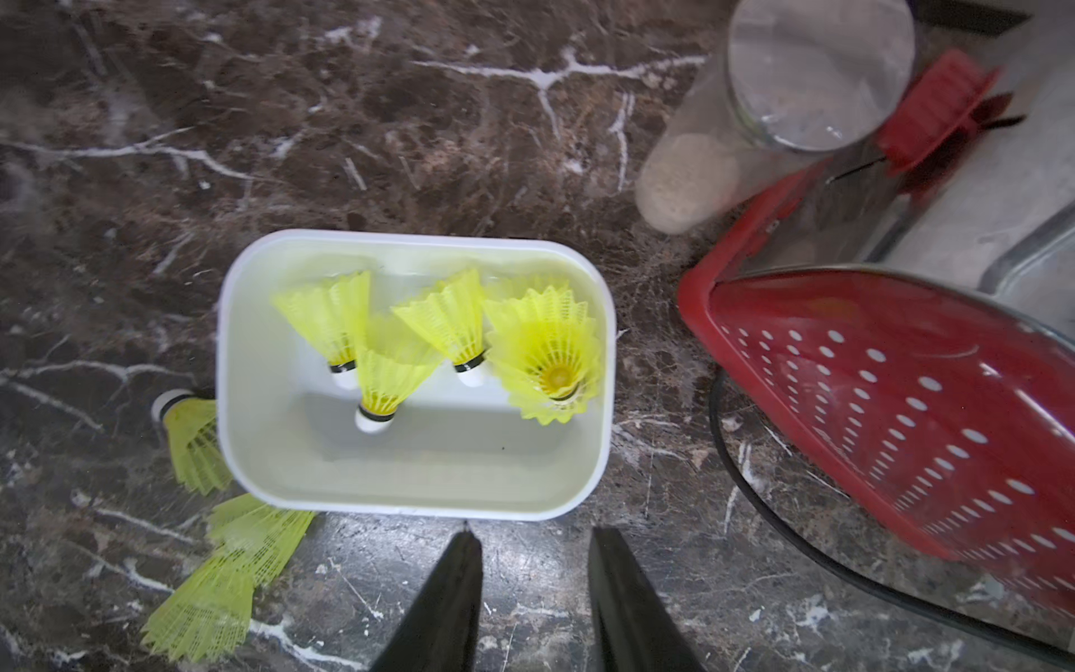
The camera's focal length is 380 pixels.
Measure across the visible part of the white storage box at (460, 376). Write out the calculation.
Actual size ≈ 24.7 cm
Opposite edges: (216, 365), (613, 384)
Size in pixels = sqrt((613 - 216)^2 + (384 - 365)^2) = 397 px
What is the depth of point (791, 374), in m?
0.213
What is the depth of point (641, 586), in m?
0.073
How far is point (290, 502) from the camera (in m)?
0.237
